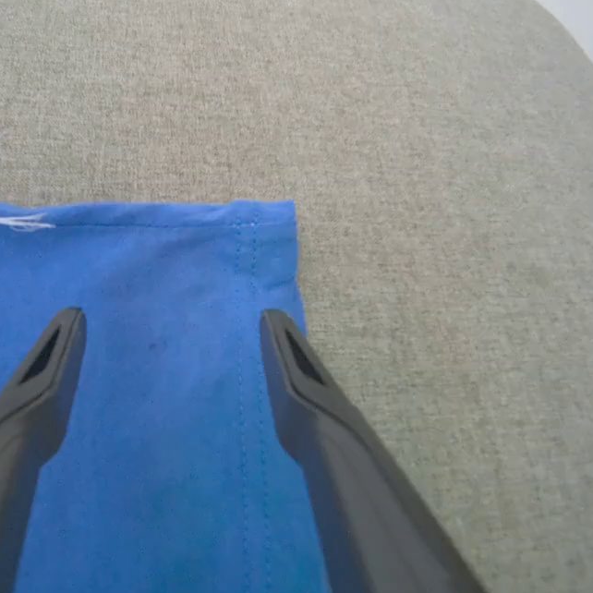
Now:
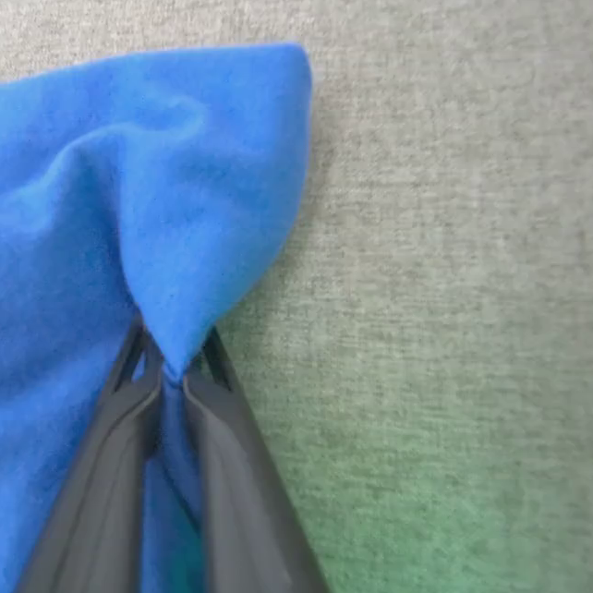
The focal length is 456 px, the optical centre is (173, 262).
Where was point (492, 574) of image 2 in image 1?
out of view
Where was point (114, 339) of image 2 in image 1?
out of view
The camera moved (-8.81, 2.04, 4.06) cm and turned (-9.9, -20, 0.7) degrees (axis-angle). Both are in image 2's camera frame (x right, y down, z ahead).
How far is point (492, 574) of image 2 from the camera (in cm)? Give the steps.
In image 1: out of view, so can't triangulate
Depth by eye ~ 8.3 cm
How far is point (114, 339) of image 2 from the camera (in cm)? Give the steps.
In image 1: out of view, so can't triangulate
Depth by eye ~ 9.5 cm
